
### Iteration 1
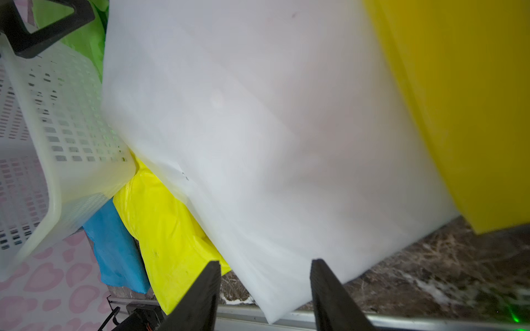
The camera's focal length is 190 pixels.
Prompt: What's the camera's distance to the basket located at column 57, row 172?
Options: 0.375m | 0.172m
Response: 0.172m

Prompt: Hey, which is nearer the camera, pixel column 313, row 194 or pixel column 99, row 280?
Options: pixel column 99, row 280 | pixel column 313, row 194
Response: pixel column 313, row 194

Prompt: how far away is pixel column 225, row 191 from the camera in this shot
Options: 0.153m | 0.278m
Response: 0.153m

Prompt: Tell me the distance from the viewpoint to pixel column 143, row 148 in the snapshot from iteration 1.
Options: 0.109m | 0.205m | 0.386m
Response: 0.205m


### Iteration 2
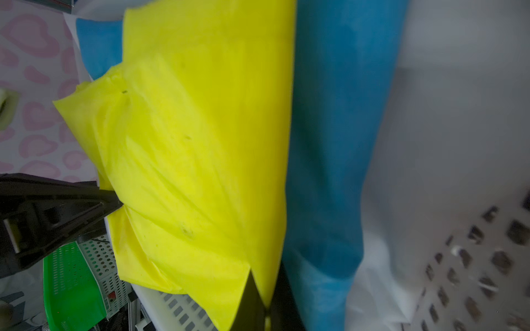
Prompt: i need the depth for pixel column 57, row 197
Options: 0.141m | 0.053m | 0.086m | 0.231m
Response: 0.141m

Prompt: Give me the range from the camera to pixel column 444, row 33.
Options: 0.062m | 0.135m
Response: 0.062m

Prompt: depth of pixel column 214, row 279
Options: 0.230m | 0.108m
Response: 0.108m

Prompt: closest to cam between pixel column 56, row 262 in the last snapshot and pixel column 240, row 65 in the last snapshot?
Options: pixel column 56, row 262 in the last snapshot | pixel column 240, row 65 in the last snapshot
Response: pixel column 240, row 65 in the last snapshot

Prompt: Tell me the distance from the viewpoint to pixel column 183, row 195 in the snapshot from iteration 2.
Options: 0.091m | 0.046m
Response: 0.091m

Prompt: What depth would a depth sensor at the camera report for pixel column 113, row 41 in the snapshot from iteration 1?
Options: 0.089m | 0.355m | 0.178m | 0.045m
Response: 0.178m

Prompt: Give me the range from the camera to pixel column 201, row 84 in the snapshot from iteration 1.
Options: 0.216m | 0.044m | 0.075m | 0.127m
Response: 0.127m

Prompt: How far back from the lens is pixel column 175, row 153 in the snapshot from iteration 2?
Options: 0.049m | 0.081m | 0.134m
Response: 0.081m

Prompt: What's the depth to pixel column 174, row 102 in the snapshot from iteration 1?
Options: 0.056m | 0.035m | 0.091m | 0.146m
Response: 0.146m

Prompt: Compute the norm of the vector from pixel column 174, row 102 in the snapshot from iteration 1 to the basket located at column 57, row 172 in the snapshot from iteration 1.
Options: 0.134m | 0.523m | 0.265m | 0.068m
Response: 0.134m

